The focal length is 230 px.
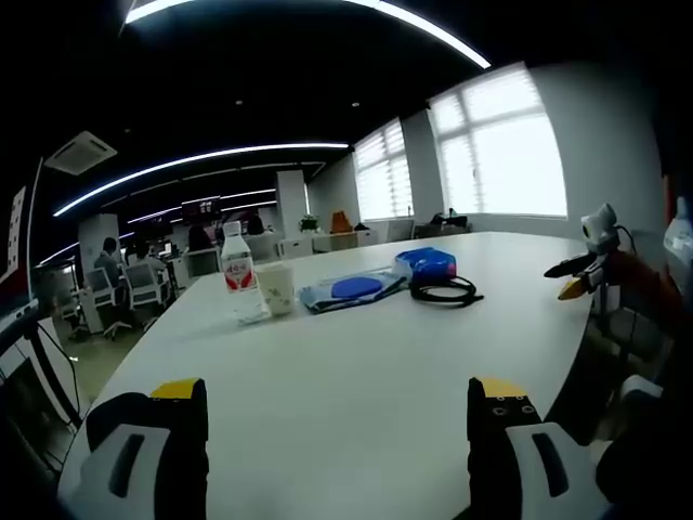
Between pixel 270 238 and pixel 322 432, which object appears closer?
pixel 322 432

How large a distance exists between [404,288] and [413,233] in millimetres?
2571

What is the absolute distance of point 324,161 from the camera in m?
5.436

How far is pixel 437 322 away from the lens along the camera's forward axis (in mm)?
312

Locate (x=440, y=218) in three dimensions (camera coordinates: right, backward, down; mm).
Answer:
(1199, -2596, -693)

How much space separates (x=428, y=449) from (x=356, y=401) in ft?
0.266

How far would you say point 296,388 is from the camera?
8.22 inches

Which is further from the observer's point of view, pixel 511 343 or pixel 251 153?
pixel 251 153

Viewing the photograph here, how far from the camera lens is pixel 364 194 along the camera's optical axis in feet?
15.356

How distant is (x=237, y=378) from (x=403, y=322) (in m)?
0.242

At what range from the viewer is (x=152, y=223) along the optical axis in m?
3.277

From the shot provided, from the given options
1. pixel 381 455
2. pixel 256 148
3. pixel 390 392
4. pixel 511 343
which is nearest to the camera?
pixel 381 455

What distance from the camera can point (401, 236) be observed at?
112.79 inches

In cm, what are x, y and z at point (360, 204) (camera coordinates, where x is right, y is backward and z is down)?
(37.8, -488.1, -154.3)

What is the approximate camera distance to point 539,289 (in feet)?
1.122

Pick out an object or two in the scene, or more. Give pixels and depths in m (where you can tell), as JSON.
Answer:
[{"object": "blue packet", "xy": [428, 262], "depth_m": 0.504}, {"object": "bottle", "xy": [237, 276], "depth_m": 0.357}, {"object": "coiled black cable", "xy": [445, 290]}, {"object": "cup", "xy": [277, 287], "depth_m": 0.395}, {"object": "white bench", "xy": [379, 379], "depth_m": 0.211}, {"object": "flat blue pouch", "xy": [353, 289], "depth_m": 0.472}]

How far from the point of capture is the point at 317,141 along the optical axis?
13.885 feet

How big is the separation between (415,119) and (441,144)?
699mm
